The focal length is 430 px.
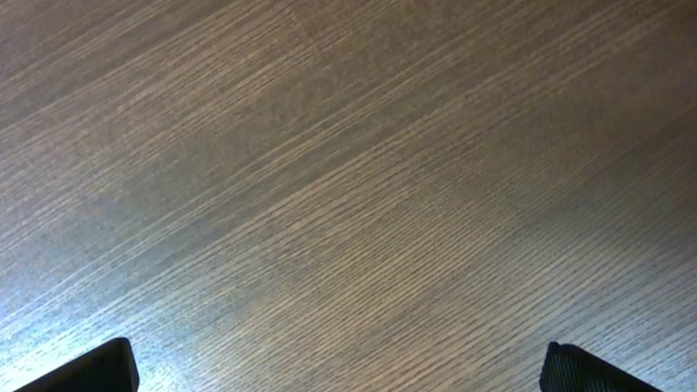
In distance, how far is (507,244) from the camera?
0.236m

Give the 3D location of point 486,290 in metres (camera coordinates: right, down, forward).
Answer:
(0.077, 0.052, 0.234)

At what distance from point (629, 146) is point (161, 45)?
0.279 meters

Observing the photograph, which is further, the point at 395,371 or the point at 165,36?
the point at 165,36

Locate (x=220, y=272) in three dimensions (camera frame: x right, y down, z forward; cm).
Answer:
(-7.3, 4.4, 24.2)

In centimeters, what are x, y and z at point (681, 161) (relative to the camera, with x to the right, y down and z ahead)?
(18.7, -1.9, 23.6)

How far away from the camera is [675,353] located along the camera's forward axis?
22.6 cm

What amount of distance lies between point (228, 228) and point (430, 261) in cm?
11.6

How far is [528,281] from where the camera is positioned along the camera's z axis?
0.233 metres

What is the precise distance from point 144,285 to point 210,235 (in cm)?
4.8

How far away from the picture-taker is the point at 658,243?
0.232 m

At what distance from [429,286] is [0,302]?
0.250 m

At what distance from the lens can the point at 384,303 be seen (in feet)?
0.774

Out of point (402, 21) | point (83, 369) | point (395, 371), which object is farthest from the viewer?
point (402, 21)

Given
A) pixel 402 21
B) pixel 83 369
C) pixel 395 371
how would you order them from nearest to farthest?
pixel 83 369, pixel 395 371, pixel 402 21

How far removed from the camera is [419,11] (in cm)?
25.2

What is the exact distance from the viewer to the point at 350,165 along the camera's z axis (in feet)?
0.803

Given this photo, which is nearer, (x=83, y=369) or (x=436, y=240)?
(x=83, y=369)

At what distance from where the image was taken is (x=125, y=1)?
26.2 cm

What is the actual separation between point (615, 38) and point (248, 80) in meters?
0.215

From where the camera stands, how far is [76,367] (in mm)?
75

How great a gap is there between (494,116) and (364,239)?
0.336 feet

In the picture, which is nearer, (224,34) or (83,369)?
(83,369)
